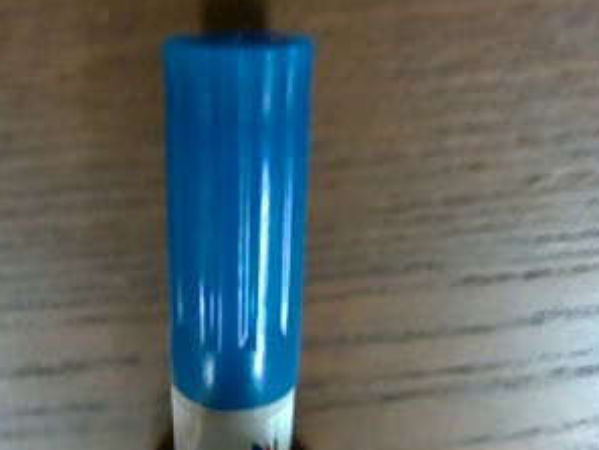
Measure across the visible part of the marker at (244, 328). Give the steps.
Physical span: about 1.4 cm
Opposite edges: (172, 328), (299, 328)
Span in the image = 299 - 172 = 127 px
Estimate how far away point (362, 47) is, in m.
0.069
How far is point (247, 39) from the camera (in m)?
0.065
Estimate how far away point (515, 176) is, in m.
0.075
